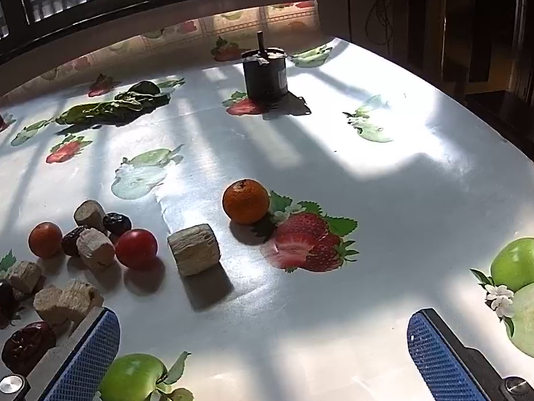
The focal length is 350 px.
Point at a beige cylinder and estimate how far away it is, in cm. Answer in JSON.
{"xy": [194, 250], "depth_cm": 21.3}
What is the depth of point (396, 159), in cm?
29.8
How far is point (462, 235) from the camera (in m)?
0.22
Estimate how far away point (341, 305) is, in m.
0.20
